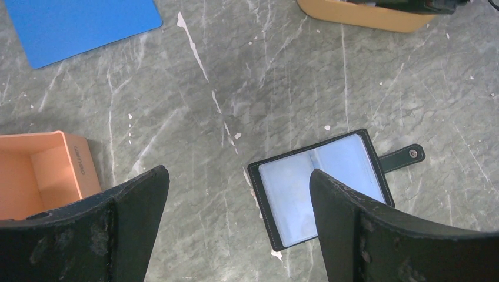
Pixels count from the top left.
To back the gripper away from the wallet at column 343, row 155 along the image's horizontal axis, should it move left or right? Answer in JSON. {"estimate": "left"}
From the camera's view, does the gripper sit left or right of the orange tray at column 49, row 178? Answer in JSON. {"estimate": "right"}
